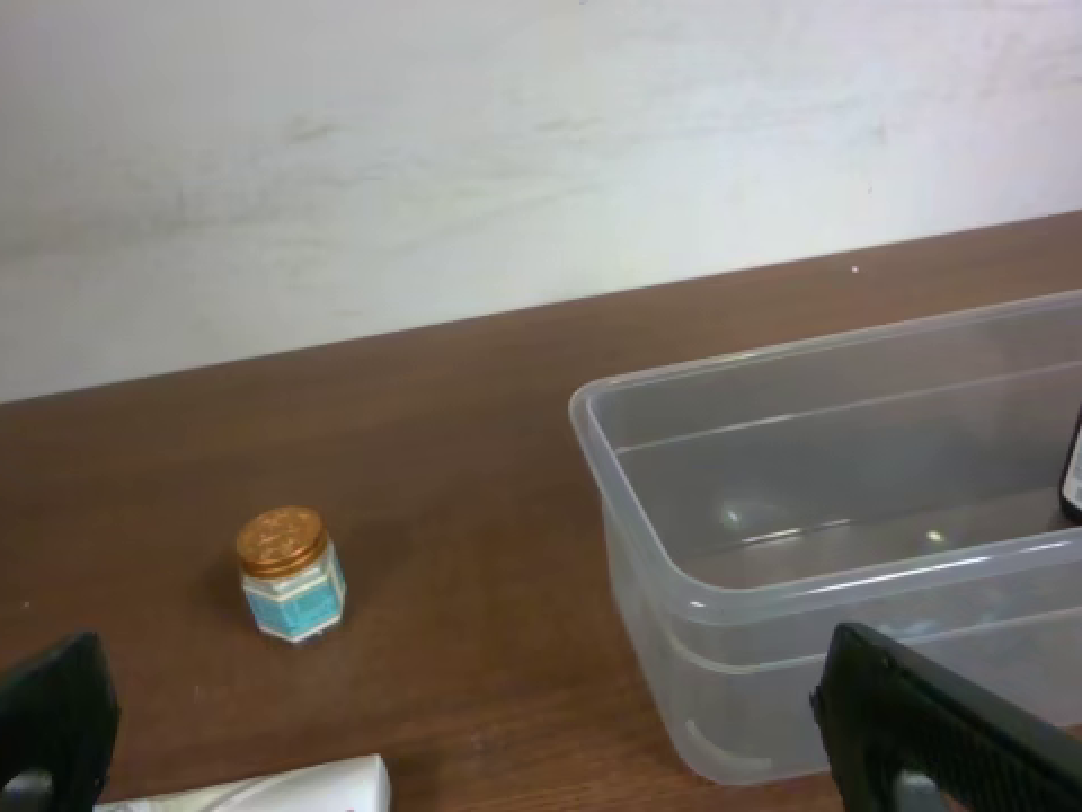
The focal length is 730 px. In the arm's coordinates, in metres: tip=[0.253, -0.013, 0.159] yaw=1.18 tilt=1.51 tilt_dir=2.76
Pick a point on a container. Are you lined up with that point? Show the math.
Container: pixel (823, 470)
Where the gripper would land if lowered vertically: below the picture
Error right in the picture ≈ 0.143 m
Error up in the picture ≈ 0.210 m
Picture right, in the arm's axes = (cos(yaw), sin(yaw)) = (cos(1.18), sin(1.18)) = (0.381, 0.925)
Picture up, in the arm's axes = (-sin(yaw), cos(yaw)) = (-0.925, 0.381)
Move = error right · picture right + error up · picture up = 0.143 · (0.381, 0.925) + 0.210 · (-0.925, 0.381) = (-0.140, 0.212) m
Goal = tip + move = (0.253, -0.013) + (-0.140, 0.212) = (0.113, 0.199) m
Length of the move = √((-0.140)² + 0.212²) = 0.254 m
Lined up (within 0.02 m)? 0.254 ≥ 0.02, so no
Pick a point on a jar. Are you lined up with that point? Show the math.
Jar: pixel (294, 583)
Where the gripper would land if lowered vertically: below the picture
Error right in the picture ≈ -0.097 m
Error up in the picture ≈ 0.170 m
Picture right, in the arm's axes = (cos(yaw), sin(yaw)) = (cos(1.18), sin(1.18)) = (0.381, 0.925)
Picture up, in the arm's axes = (-sin(yaw), cos(yaw)) = (-0.925, 0.381)
Move = error right · picture right + error up · picture up = -0.097 · (0.381, 0.925) + 0.170 · (-0.925, 0.381) = (-0.194, -0.025) m
Goal = tip + move = (0.253, -0.013) + (-0.194, -0.025) = (0.059, -0.038) m
Length of the move = √((-0.194)² + (-0.025)²) = 0.196 m
Lined up (within 0.02 m)? 0.196 ≥ 0.02, so no
